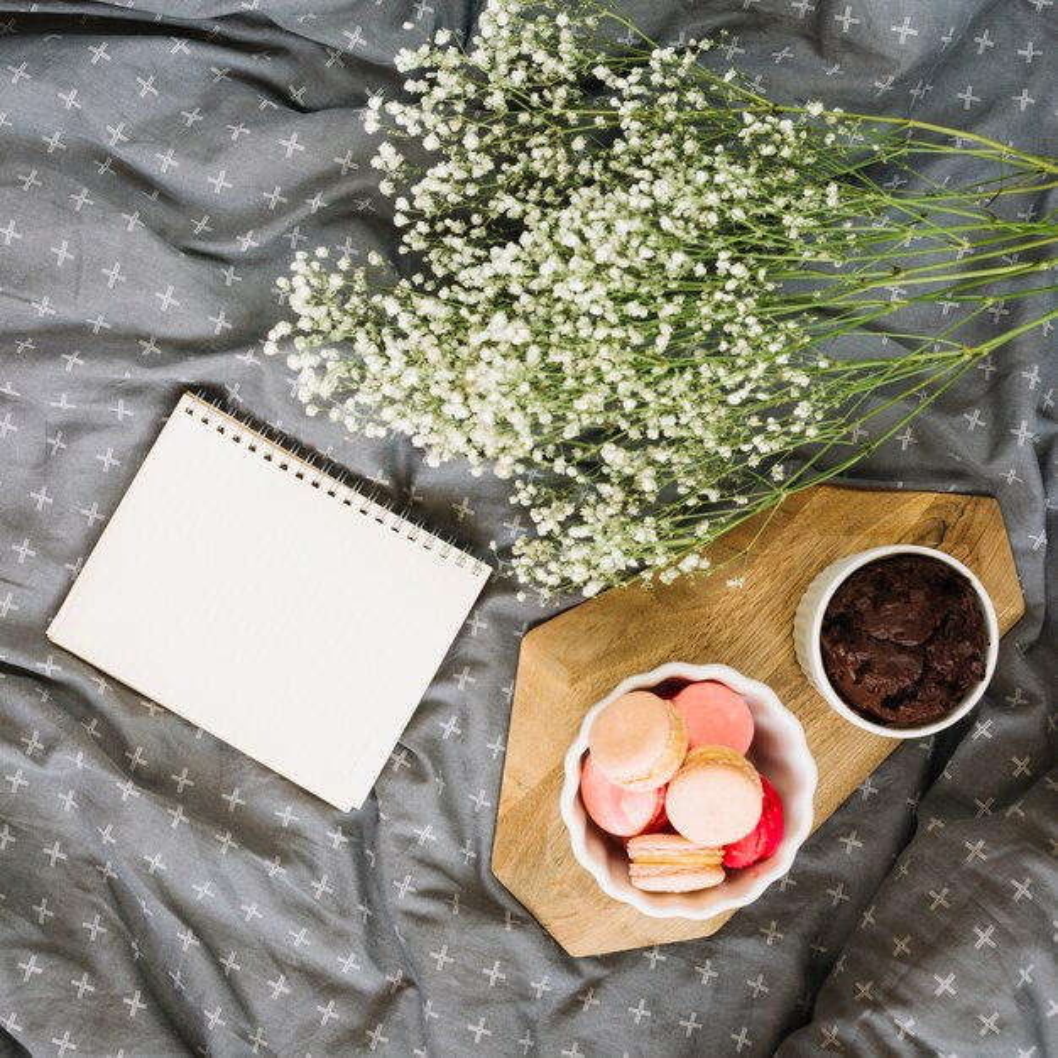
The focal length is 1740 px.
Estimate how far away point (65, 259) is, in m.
1.034
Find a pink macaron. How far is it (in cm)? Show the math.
Location: (638, 741)
Opposite edges: (612, 781), (665, 700)
Span in the image = √((665 − 612)² + (781 − 700)²) = 97 px
Real span ≈ 5.0 cm
Distance = focal length × real span / span in the image = 1740 × 5.0 / 97 = 89.7 cm
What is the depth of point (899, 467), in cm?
102.7
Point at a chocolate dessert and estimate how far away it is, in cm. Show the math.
Location: (905, 639)
Opposite edges: (871, 719), (938, 560)
Span in the image = √((938 − 871)² + (719 − 560)²) = 173 px
Real span ≈ 9.1 cm
Distance = focal length × real span / span in the image = 1740 × 9.1 / 173 = 91.5 cm
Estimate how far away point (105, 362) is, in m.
1.035
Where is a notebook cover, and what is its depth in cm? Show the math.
Location: (267, 605)
Opposite edges: (115, 511), (419, 697)
Span in the image = √((419 − 115)² + (697 − 511)²) = 356 px
Real span ≈ 21.1 cm
Distance = focal length × real span / span in the image = 1740 × 21.1 / 356 = 103.1 cm
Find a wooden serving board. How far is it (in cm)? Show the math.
Location: (710, 638)
Opposite edges: (492, 861), (964, 496)
Span in the image = √((964 − 492)² + (861 − 496)²) = 597 px
Real span ≈ 34.2 cm
Distance = focal length × real span / span in the image = 1740 × 34.2 / 597 = 99.7 cm
